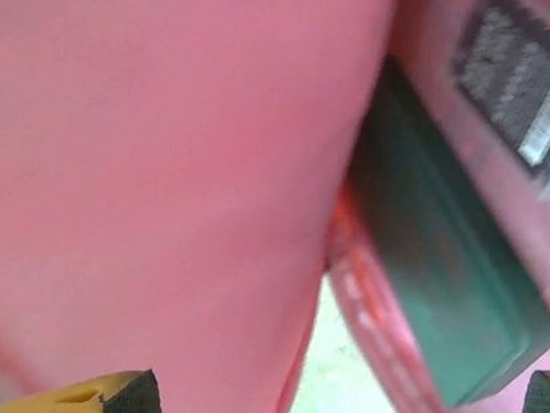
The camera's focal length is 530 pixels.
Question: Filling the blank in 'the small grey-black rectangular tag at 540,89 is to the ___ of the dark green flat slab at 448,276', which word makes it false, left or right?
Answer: Left

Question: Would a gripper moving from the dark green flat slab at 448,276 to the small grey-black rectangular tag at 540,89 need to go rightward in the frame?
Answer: Yes

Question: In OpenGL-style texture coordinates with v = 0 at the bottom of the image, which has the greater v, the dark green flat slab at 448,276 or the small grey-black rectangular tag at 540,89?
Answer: The small grey-black rectangular tag

